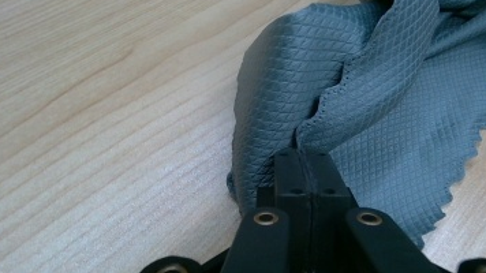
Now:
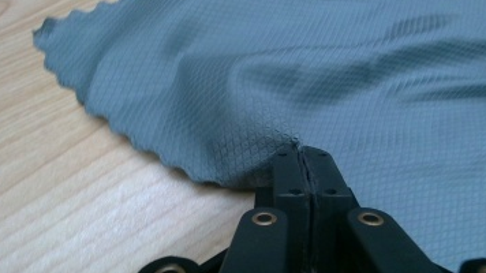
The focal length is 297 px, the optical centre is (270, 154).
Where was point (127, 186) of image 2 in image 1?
[76, 157]
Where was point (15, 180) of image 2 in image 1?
out of view
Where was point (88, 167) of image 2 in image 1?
[35, 143]
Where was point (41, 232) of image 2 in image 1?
out of view
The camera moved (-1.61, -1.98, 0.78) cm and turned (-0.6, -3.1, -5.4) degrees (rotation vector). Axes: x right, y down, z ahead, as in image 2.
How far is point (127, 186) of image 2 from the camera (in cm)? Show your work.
Same point in image 1: (76, 157)
Lens distortion: small
Corrected for the turn = (76, 157) rotated by (0.6, 3.1, 5.4) degrees = (99, 137)
Parallax in y = 137 - 186 = -49 px
Pixels from centre = 137 - 154 = -17 px
Depth = (focal length × move down - pixels from centre × move ahead) / parallax = (297 × (-1.98) - (-17) × 0.78) / (-49) = (-588.06 - (-13.26)) / (-49) = -574.8 / (-49) = 11.7 cm
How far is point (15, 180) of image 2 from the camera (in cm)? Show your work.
Same point in image 1: out of view, so can't triangulate
Estimated depth ≈ 11.4 cm
